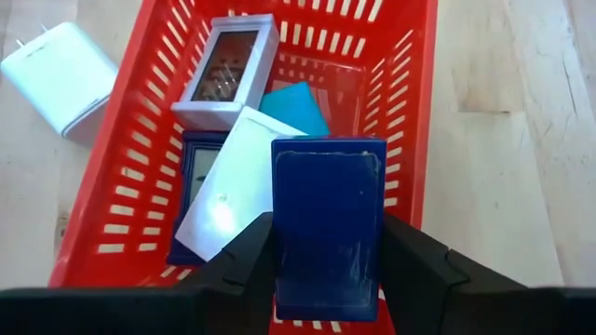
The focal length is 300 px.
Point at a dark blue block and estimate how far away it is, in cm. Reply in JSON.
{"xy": [328, 228], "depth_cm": 9.0}
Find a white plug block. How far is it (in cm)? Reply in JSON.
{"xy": [56, 69], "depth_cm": 13.3}
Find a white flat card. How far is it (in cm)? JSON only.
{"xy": [233, 190], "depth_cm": 11.3}
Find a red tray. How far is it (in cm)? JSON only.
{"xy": [404, 111], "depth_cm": 12.3}
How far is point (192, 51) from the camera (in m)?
0.141
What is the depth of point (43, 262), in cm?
14.0
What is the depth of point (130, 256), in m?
0.113
